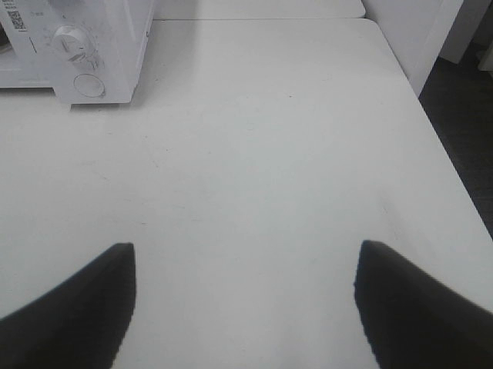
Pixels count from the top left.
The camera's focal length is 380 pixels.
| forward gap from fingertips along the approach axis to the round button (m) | 0.394 |
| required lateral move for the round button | left |
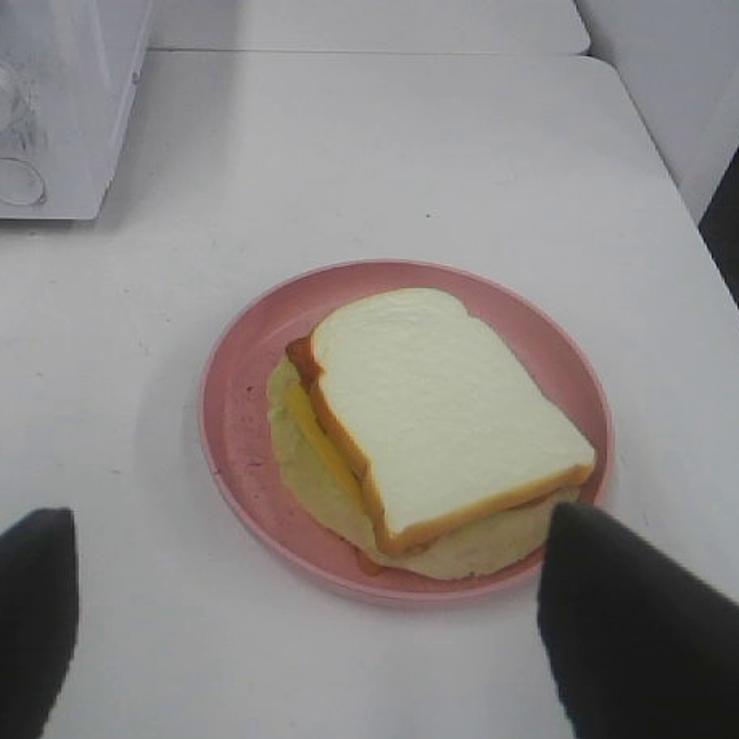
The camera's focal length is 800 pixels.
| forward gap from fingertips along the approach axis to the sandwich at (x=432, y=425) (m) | 0.234 |
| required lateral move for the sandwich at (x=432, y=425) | right |
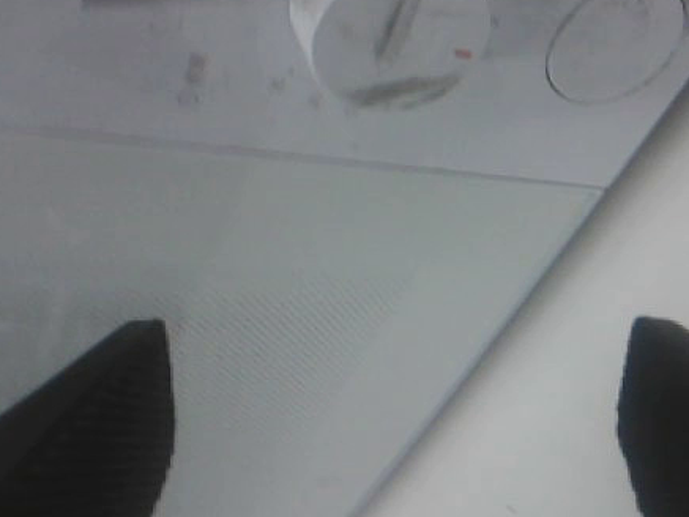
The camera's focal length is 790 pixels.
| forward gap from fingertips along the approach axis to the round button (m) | 0.082 |
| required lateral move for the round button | right |
